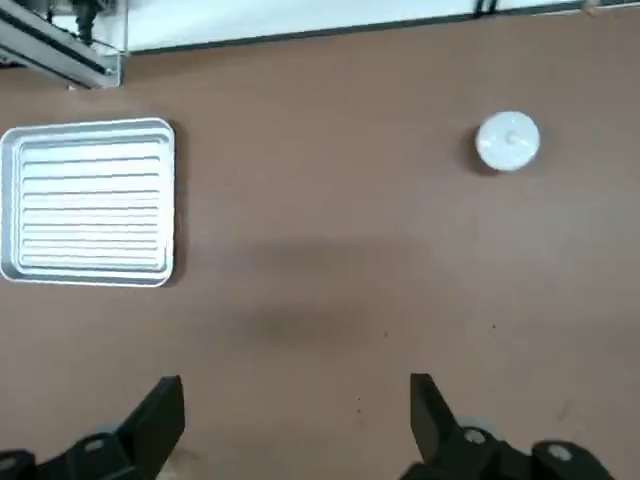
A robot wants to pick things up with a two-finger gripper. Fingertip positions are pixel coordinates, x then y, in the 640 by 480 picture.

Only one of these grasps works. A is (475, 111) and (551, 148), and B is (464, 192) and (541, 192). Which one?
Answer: A

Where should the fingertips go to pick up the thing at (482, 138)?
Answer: [[472, 121], [531, 173]]

